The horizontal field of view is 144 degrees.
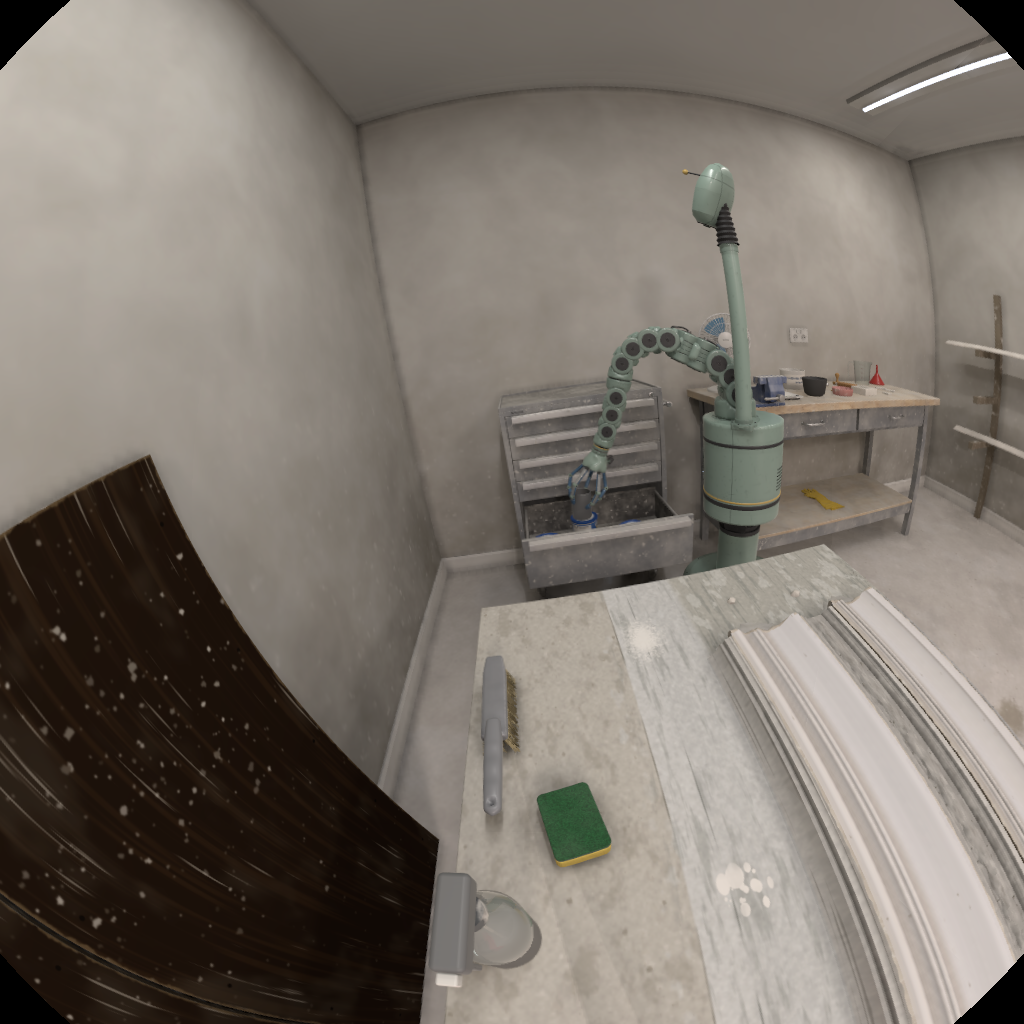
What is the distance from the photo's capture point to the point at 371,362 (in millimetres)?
1613

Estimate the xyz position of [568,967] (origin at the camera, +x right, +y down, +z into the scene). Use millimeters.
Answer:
(56, 451, 216)

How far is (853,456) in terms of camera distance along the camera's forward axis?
2.096 metres

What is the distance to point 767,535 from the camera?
66.85 inches

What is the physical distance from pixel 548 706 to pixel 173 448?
30.42 inches

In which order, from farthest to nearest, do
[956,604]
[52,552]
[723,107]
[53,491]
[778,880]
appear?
[723,107] > [956,604] > [53,491] > [52,552] > [778,880]

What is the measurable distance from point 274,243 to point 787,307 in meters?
2.471

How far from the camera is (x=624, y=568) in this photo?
145.7cm

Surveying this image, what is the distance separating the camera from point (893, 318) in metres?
1.691

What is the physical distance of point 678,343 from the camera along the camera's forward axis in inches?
44.78

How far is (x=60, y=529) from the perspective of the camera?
284 mm

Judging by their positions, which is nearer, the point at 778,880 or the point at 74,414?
the point at 778,880

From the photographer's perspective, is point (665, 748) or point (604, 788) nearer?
point (604, 788)

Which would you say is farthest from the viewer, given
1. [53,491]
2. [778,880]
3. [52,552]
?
[53,491]

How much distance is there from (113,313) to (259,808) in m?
0.840

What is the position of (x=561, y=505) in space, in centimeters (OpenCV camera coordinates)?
(22.0, -2.9, 180.6)

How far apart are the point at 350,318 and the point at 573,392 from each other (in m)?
1.016

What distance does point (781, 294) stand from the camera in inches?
68.20

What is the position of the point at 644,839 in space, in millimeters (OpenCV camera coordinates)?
(153, 378, 346)

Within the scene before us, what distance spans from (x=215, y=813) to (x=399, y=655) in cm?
111.0

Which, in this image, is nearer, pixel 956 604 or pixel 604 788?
pixel 604 788

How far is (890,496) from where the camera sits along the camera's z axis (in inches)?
67.77

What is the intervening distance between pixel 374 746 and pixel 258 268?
4.675 feet
